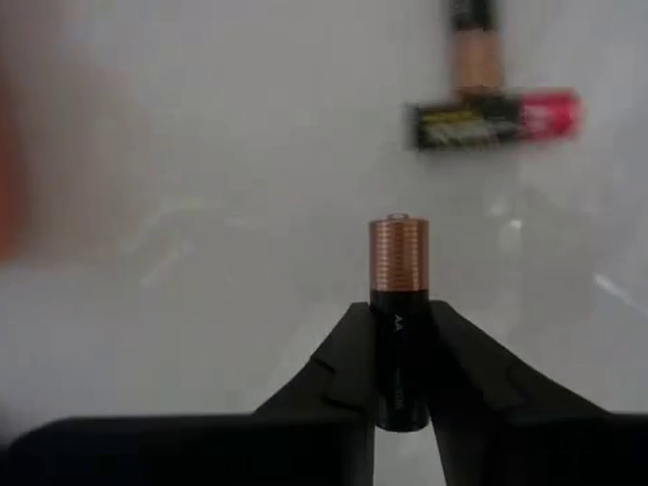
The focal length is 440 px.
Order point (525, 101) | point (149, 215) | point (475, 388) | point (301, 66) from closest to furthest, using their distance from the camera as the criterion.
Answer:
point (475, 388), point (525, 101), point (301, 66), point (149, 215)

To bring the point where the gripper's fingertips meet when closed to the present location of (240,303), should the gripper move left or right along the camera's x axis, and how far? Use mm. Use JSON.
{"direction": "left", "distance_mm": 49}

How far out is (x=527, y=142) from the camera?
5.40 inches

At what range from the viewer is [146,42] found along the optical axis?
160 millimetres

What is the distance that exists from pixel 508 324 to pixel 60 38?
192mm

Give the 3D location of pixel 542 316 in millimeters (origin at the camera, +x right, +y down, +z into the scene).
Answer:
(75, 25, 144)

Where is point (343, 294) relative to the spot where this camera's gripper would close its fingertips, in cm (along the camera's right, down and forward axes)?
(-1.1, -0.1, 5.0)

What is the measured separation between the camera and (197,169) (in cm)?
16.3

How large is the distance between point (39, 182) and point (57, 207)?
1.2 centimetres

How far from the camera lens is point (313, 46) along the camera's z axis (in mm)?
148

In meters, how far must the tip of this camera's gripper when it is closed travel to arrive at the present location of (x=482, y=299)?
0.05

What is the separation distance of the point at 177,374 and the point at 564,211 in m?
0.16

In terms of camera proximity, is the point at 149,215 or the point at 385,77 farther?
the point at 149,215

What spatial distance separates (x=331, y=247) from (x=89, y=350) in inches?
4.37

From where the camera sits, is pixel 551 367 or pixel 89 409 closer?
pixel 551 367

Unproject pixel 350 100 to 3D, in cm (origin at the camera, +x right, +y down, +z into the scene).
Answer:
(0.9, -4.8, 14.8)

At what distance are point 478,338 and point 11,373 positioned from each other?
20.3 centimetres

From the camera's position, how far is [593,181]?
135 mm

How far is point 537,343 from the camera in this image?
0.478 ft

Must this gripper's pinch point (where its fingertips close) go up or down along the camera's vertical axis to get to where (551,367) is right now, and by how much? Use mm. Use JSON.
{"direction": "down", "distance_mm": 24}

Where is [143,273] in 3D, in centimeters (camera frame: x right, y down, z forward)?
(-6.9, 1.2, 17.4)

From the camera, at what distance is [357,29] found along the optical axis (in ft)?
0.47

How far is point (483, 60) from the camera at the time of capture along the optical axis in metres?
0.13

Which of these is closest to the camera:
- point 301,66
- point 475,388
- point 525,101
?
point 475,388

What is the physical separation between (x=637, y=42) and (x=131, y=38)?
169 mm

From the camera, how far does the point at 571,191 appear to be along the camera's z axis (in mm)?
136

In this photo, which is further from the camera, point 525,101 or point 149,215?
point 149,215
